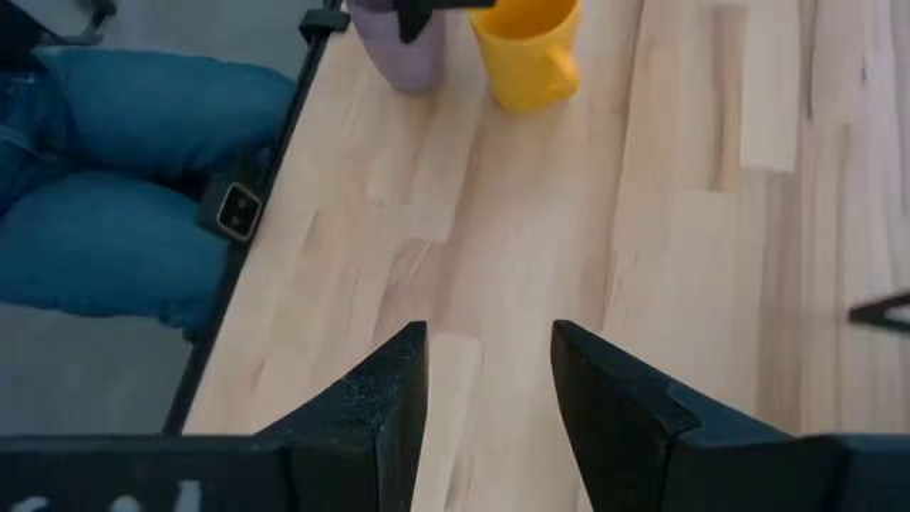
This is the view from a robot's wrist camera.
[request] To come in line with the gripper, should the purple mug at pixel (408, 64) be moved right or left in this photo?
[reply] Right.
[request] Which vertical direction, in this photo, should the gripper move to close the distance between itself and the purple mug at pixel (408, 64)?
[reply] Up.
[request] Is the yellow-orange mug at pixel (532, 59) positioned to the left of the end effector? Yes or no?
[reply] No.
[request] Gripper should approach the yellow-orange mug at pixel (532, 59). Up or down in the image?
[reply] Up.
